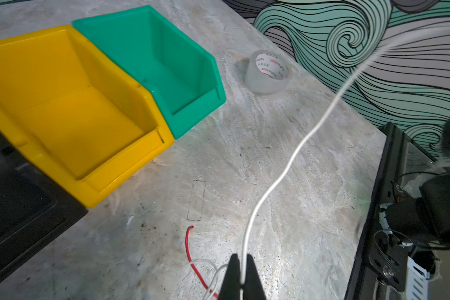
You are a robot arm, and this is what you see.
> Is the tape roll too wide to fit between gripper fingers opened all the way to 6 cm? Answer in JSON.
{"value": true}
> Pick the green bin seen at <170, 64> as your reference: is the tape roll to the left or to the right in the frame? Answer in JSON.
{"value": "right"}
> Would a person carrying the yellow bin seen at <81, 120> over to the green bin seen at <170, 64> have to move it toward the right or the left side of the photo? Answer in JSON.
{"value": "right"}
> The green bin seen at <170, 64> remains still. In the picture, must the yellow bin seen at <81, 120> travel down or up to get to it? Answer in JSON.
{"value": "up"}
